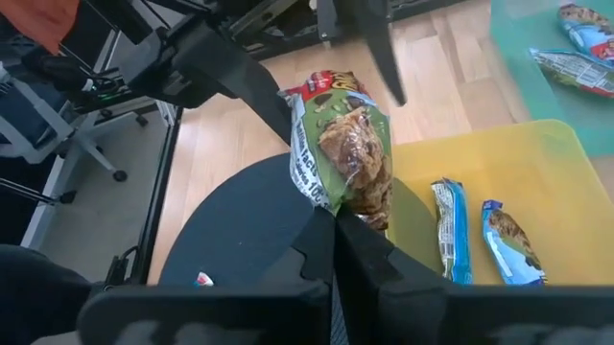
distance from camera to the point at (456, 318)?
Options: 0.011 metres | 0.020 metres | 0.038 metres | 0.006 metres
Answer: 0.038 metres
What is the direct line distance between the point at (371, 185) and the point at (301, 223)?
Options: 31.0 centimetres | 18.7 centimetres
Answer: 31.0 centimetres
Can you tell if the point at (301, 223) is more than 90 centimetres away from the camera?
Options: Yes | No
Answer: No
